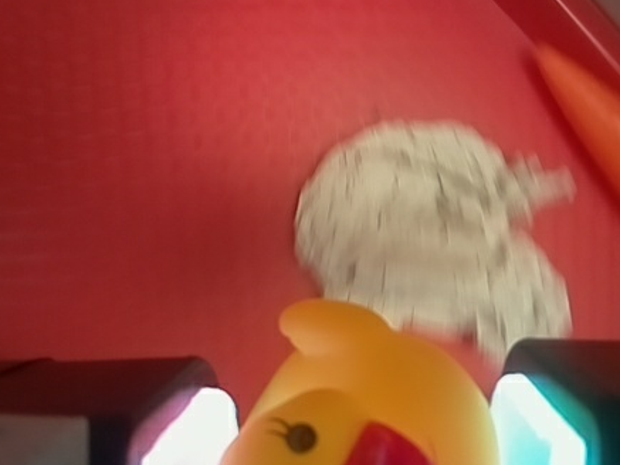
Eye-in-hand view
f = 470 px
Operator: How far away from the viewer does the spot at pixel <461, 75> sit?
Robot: Maybe 16.8 centimetres.
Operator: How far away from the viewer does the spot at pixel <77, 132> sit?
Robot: Maybe 16.5 centimetres.
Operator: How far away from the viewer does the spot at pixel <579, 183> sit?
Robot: Maybe 17.8 centimetres.
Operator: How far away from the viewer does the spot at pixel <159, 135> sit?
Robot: Maybe 16.6 centimetres.
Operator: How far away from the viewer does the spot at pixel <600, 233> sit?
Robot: Maybe 18.2 centimetres.
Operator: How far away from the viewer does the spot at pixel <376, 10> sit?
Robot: Maybe 16.3 centimetres.
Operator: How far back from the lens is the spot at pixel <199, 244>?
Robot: Maybe 17.3 centimetres.
